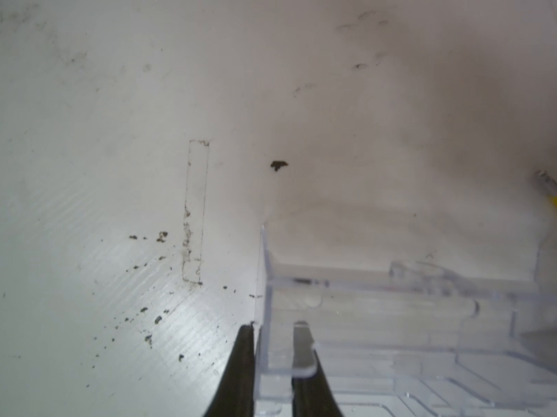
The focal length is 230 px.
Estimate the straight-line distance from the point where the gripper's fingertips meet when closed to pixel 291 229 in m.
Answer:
0.068

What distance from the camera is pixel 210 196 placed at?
0.145 metres

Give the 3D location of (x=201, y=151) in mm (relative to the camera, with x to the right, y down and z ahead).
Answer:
(-48, -33, 143)

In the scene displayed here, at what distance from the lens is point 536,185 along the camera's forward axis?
6.49 inches

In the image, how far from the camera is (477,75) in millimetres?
157

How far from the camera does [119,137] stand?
0.139m

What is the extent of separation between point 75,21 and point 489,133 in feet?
0.882

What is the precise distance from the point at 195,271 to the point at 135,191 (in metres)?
0.059

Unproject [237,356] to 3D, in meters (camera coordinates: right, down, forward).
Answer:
(-0.013, 0.045, 0.076)

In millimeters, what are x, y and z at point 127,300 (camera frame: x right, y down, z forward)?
(-94, 54, 144)

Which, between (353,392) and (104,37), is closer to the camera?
(104,37)

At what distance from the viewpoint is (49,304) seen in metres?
0.140

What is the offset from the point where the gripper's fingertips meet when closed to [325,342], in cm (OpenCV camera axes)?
(3.2, 3.1, 5.6)

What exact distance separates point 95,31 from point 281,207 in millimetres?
148

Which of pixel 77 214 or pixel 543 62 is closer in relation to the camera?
pixel 77 214

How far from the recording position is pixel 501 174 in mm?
162

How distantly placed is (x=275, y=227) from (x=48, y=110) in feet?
0.491

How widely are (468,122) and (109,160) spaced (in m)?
0.232

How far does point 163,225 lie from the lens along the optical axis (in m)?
0.144

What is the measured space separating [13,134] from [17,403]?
155mm

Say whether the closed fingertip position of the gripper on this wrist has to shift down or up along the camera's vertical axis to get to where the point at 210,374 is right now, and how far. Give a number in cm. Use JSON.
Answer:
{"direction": "down", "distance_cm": 5.1}

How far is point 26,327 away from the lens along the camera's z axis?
5.48 inches

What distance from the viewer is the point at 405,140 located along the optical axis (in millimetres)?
155

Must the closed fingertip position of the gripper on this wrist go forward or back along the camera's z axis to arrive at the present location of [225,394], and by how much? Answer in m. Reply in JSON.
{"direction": "back", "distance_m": 0.033}
